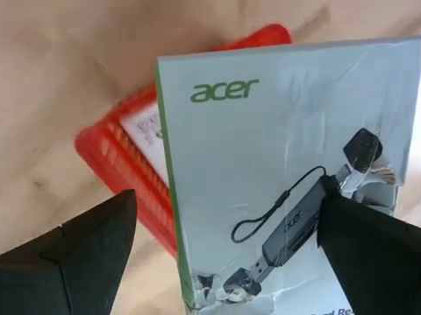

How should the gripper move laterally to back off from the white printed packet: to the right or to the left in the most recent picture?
Left.
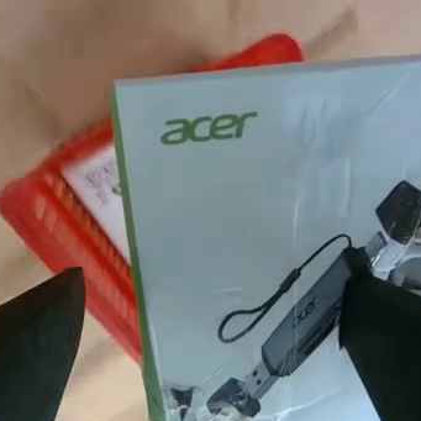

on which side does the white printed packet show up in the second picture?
Right.
